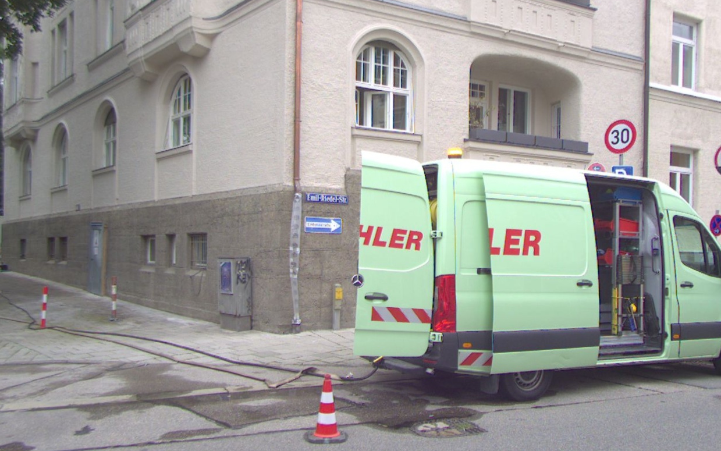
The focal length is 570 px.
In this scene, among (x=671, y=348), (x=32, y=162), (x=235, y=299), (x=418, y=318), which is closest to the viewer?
(x=418, y=318)

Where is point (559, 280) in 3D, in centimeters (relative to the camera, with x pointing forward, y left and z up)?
(635, -220, -59)

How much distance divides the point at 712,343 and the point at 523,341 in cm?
333

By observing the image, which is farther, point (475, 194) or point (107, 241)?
point (107, 241)

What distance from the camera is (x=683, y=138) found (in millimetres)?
16547

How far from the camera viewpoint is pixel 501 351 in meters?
5.97

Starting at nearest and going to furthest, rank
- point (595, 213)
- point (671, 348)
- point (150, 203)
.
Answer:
point (671, 348)
point (595, 213)
point (150, 203)

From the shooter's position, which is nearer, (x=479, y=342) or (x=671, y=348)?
(x=479, y=342)

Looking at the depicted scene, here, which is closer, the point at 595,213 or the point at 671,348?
the point at 671,348

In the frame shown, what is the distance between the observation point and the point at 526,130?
1587 centimetres

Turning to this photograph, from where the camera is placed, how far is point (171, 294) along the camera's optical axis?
14312 mm

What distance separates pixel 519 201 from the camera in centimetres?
631

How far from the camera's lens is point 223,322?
38.3 ft

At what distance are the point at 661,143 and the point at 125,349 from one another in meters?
14.6

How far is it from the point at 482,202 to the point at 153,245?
11.3 meters

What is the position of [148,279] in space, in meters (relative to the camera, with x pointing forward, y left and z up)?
(15.36, 5.74, -1.40)

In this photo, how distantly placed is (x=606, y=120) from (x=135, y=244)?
12.3 meters

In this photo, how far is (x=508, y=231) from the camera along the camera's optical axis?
20.2 ft

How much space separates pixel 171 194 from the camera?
14694mm

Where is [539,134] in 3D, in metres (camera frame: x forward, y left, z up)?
(13.84, -4.26, 2.09)

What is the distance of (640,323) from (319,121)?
22.8 ft

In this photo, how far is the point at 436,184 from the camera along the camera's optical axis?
19.8 feet

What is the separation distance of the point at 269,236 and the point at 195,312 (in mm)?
3358
